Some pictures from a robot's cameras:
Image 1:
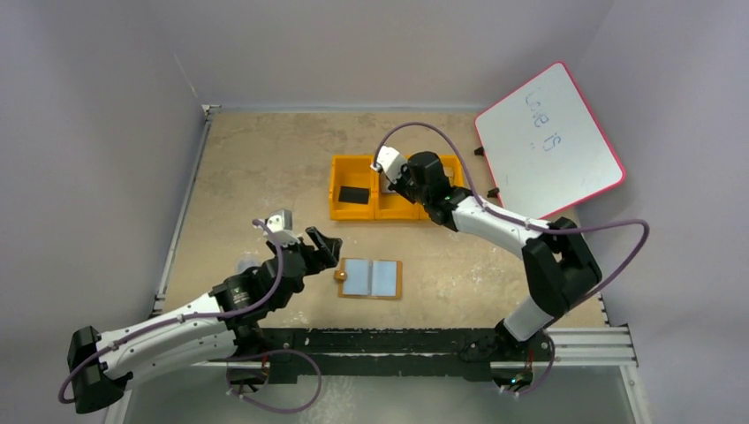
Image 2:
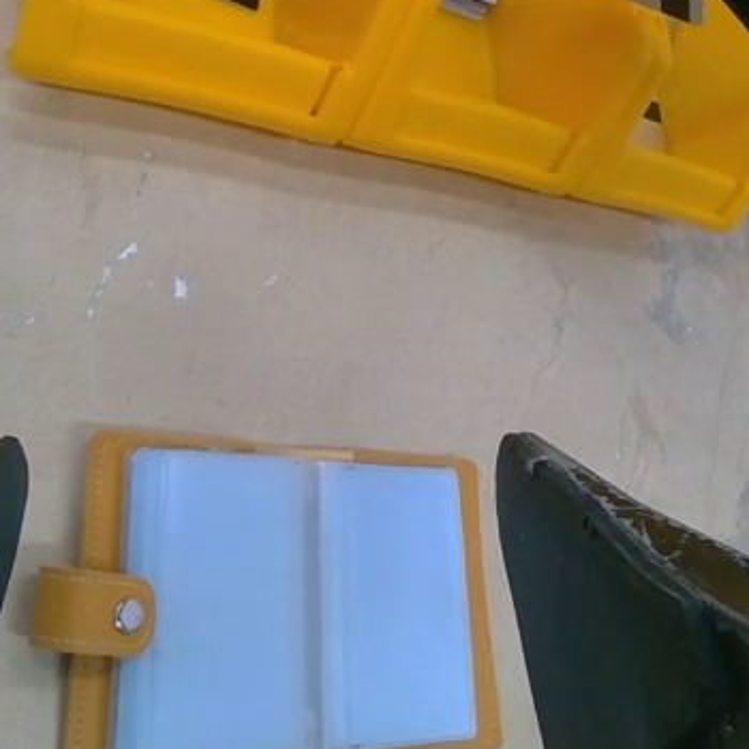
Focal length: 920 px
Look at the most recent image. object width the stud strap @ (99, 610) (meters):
0.023
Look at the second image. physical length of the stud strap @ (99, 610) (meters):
0.033
